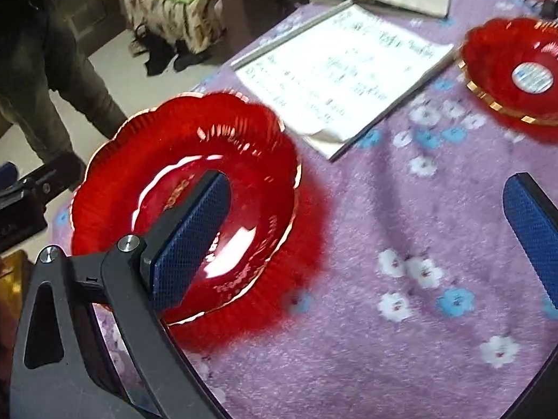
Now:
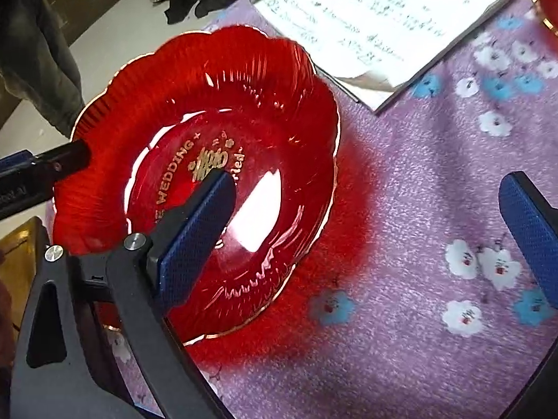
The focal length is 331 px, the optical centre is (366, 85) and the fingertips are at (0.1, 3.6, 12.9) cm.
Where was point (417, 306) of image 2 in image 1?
[359, 298]
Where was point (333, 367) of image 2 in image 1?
[297, 346]
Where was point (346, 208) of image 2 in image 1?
[307, 229]
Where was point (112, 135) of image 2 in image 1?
[119, 174]
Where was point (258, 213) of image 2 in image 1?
[238, 234]
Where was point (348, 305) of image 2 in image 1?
[308, 298]
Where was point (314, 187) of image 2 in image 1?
[281, 212]
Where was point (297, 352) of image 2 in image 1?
[270, 335]
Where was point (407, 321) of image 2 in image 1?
[352, 310]
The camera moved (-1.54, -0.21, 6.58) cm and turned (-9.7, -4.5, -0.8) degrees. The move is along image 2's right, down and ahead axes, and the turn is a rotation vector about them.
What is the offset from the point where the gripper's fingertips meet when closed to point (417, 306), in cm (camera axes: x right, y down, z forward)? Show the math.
Match in image 1: (359, 298)
Lens distortion: noticeable, but triangulation still works here
Without the rotation = (359, 298) rotated by (9.7, 4.5, 0.8) degrees = (382, 226)
Shift in y = 226 - 306 = -80 px
Pixels from centre = 226 - 85 = 141 px
Depth = (focal length × move down - pixels from centre × move ahead) / shift = (331 × (-0.21) - 141 × 6.58) / (-80) = (-69.51 - 927.78) / (-80) = -997.29 / (-80) = 12.5 cm
Right of the camera ≈ 2.3 cm
Down from the camera ≈ 10.1 cm
From the fingertips = (right, down, depth) - fingertips = (2.3, 10.1, 12.5) - (0.1, 3.6, 12.9) = (2.2, 6.5, -0.4) cm
Would the fingertips close on that exact spot? no
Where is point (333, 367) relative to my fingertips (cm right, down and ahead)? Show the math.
Match in image 1: (297, 346)
Lens distortion: noticeable, but triangulation still works here
Without the rotation = (297, 346) rotated by (9.7, 4.5, 0.8) degrees = (327, 262)
Shift in y = 262 - 367 = -105 px
Pixels from centre = 262 - 85 = 177 px
Depth = (focal length × move down - pixels from centre × move ahead) / shift = (331 × (-0.21) - 177 × 6.58) / (-105) = (-69.51 - 1164.66) / (-105) = -1234.17 / (-105) = 11.8 cm
Right of the camera ≈ -1.7 cm
Down from the camera ≈ 13.9 cm
From the fingertips = (right, down, depth) - fingertips = (-1.7, 13.9, 11.8) - (0.1, 3.6, 12.9) = (-1.8, 10.3, -1.1) cm
Would the fingertips close on that exact spot? no
